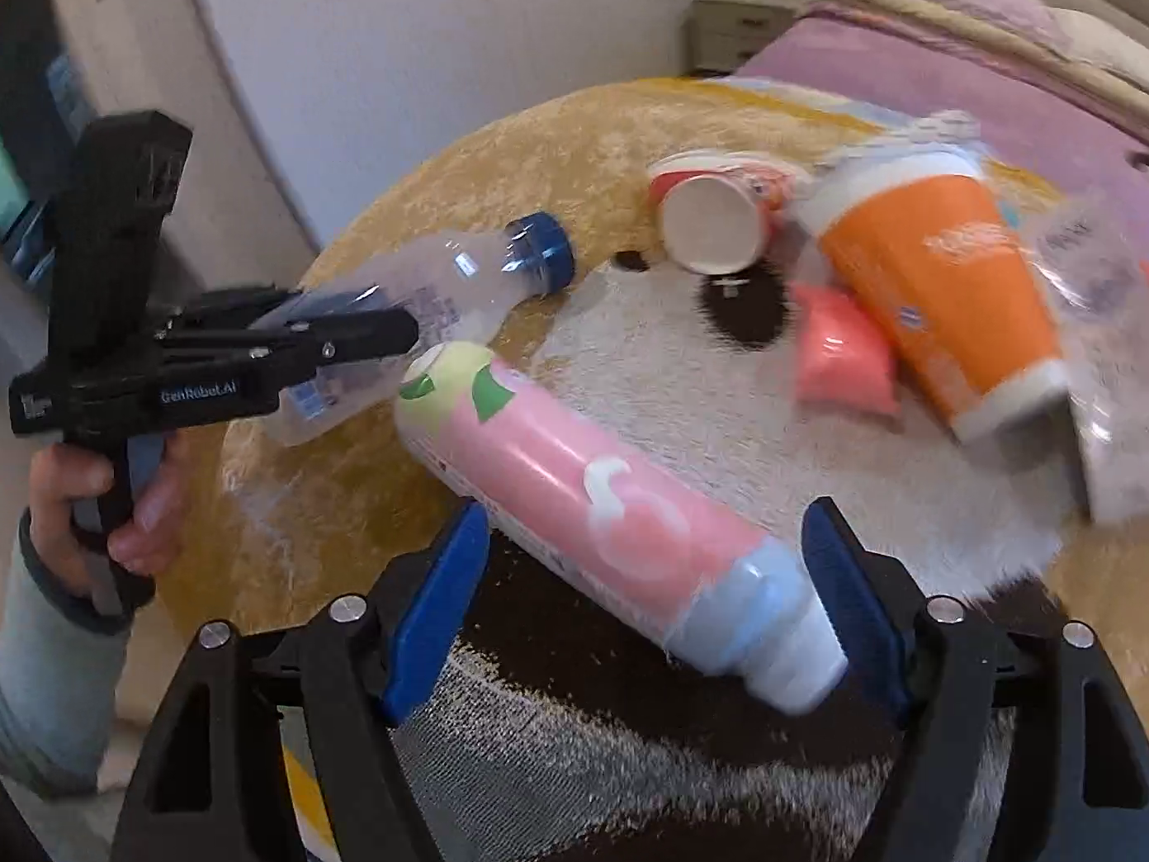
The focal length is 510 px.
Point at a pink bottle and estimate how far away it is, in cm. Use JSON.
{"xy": [693, 575], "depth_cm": 12.2}
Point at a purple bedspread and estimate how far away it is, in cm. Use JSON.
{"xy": [932, 77], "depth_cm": 85.7}
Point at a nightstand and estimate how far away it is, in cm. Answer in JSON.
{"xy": [735, 21], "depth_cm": 161.3}
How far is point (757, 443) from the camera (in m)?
0.193
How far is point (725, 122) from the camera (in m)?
0.323
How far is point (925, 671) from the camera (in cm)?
6.3
